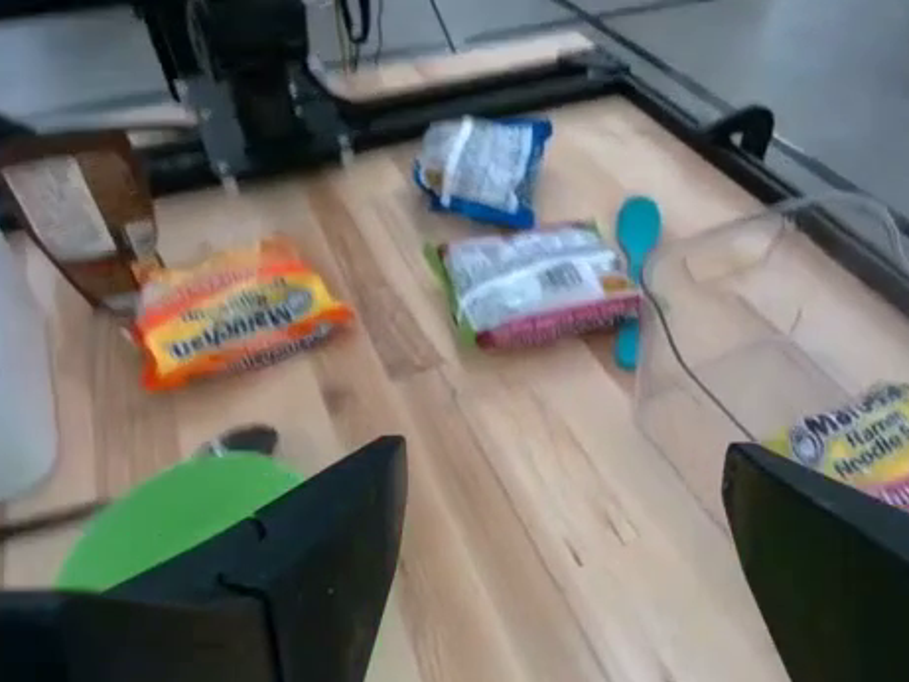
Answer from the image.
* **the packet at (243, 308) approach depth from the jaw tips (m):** 0.307
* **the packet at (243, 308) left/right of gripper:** left
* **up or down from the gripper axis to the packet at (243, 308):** down
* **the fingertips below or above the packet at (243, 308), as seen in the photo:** below
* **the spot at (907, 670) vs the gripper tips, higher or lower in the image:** lower
